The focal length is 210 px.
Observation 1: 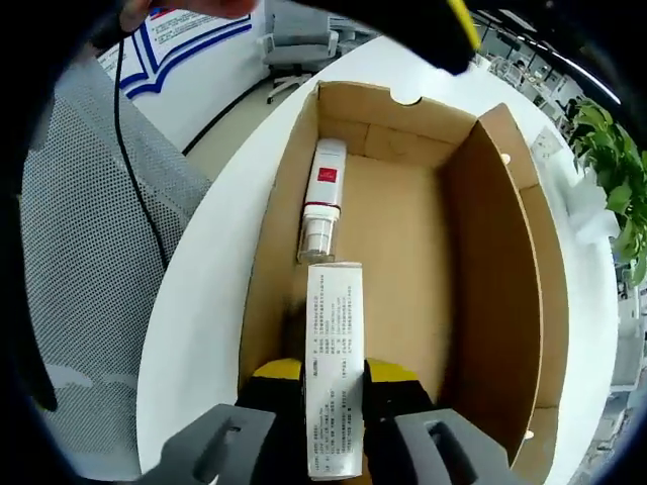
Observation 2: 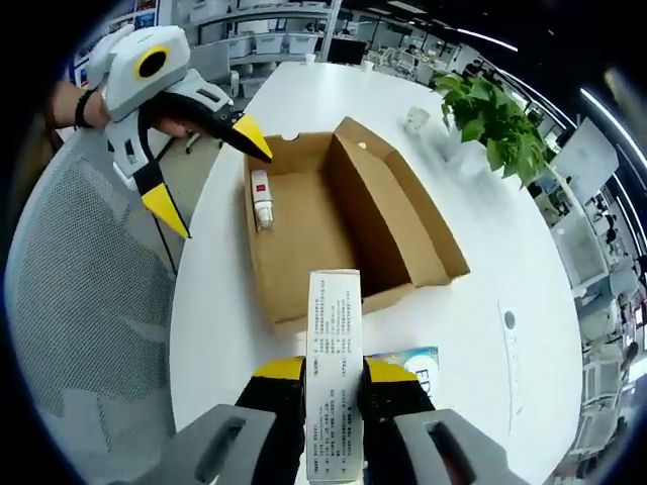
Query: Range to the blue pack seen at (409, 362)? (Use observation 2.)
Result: 204 mm or so.
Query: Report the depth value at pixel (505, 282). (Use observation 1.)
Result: Roughly 113 mm.
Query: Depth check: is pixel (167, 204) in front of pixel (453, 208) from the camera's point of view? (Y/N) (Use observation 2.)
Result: Y
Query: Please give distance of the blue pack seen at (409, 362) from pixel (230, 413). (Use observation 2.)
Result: Around 202 mm.
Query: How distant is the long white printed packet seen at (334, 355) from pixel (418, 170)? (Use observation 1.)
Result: roughly 206 mm
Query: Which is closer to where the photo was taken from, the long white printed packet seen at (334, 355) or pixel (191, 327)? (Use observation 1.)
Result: Looks like the long white printed packet seen at (334, 355).
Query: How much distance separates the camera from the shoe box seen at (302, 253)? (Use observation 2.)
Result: Looks like 304 mm.
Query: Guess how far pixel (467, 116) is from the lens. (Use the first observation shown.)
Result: 137 mm from the camera.
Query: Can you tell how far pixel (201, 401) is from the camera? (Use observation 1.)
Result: I'd say 125 mm.
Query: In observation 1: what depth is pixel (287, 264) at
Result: 137 mm or so.
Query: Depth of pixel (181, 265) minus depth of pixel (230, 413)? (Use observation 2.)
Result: Pixel (181, 265) is farther by 213 mm.
